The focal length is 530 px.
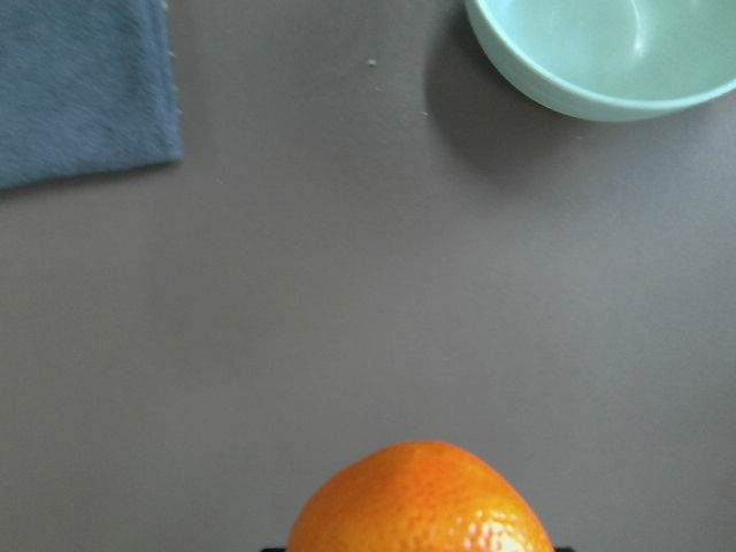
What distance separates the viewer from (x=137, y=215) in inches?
9.67

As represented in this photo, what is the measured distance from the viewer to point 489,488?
0.386 ft

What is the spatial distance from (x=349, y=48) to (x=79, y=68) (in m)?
0.124

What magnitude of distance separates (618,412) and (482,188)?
0.386ft

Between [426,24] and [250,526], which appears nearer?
[250,526]

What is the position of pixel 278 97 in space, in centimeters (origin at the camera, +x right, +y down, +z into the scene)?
(-4.3, -8.4, 25.2)

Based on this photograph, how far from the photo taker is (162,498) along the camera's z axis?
0.232 meters

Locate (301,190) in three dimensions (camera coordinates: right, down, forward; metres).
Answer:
(-0.031, -0.039, 0.248)

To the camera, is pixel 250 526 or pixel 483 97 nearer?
pixel 250 526

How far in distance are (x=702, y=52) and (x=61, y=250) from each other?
295mm

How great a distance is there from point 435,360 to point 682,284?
11.9 cm

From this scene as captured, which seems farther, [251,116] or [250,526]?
[251,116]

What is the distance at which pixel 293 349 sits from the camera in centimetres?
24.0

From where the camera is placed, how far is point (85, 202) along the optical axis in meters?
0.246

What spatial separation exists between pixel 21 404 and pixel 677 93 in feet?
1.020

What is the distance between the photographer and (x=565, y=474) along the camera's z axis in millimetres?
234

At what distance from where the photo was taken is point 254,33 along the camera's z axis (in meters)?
0.256

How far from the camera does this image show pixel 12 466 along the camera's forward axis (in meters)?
0.233

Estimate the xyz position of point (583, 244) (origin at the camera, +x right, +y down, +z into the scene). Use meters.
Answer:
(0.099, -0.014, 0.245)

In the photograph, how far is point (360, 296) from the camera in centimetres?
24.2

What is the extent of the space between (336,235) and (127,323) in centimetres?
10.3
